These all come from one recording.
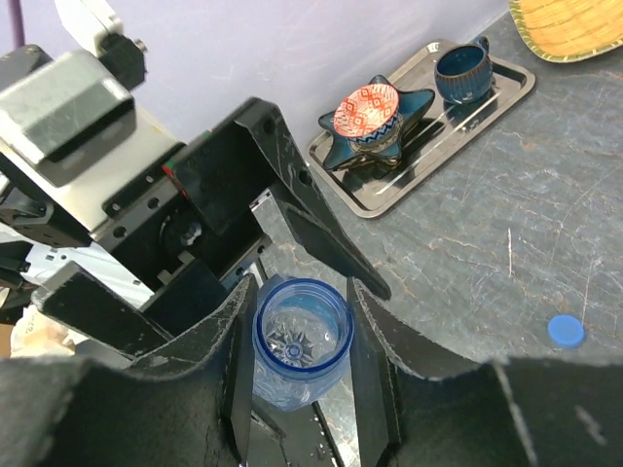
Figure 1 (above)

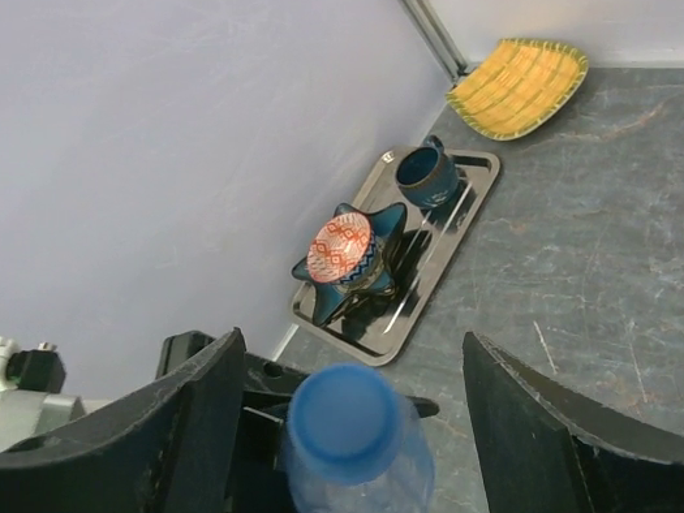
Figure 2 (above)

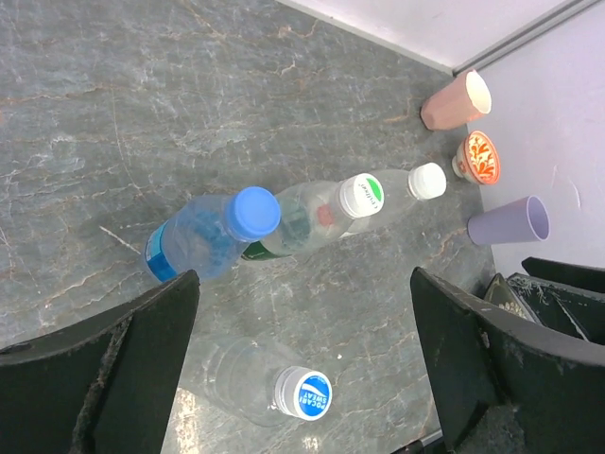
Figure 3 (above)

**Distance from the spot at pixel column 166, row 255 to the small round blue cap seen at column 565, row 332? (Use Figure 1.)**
15.8 inches.

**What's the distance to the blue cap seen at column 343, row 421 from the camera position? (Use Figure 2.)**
6.0 inches.

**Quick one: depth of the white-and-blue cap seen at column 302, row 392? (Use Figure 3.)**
9.0 inches.

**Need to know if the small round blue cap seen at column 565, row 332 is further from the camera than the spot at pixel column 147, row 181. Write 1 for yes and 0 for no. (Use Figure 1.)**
1

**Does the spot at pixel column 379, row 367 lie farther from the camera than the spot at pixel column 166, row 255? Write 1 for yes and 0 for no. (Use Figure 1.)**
0

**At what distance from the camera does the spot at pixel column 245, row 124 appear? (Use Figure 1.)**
7.2 inches.

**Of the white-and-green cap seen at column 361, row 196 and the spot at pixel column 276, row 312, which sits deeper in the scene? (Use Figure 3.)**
The spot at pixel column 276, row 312.

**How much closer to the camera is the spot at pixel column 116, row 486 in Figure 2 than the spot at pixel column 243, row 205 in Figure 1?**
5.6 inches.

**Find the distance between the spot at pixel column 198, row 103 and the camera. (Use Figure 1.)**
25.7 inches.

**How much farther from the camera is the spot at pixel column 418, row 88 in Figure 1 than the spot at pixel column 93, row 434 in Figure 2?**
24.4 inches.

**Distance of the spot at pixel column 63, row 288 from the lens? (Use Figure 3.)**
13.6 inches.

